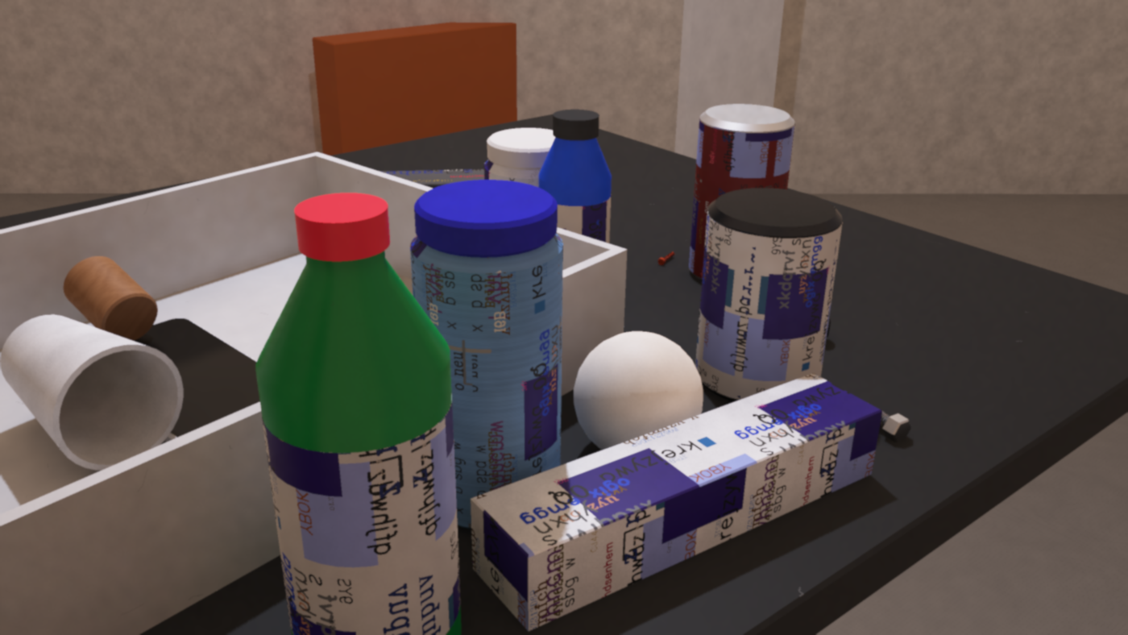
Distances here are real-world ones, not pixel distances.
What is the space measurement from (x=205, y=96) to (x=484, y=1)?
1.098 metres

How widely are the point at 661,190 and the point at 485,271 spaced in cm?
55.0

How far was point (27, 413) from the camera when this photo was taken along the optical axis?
55.0 centimetres

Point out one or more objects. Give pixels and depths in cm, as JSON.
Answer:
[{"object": "box", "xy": [667, 495], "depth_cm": 42.6}, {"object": "cylinder", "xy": [110, 298], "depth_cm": 58.9}]

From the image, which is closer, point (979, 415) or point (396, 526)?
point (396, 526)

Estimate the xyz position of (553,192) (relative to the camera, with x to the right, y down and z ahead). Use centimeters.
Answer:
(-0.7, -8.1, 64.5)

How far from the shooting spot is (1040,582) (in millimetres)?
1868

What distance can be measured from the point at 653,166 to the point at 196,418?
1.922ft

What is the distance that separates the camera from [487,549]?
422 mm

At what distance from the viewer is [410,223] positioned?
0.705 meters

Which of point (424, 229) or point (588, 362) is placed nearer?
point (424, 229)

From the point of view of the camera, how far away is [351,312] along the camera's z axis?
0.322 m

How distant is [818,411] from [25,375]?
394mm

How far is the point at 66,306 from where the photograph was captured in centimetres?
64.2

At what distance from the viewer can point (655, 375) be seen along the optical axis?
48.4 centimetres

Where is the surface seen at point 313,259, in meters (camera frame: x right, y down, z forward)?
(-0.082, -0.019, 0.323)

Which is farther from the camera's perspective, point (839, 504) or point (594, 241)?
point (594, 241)

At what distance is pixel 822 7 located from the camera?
3643 mm
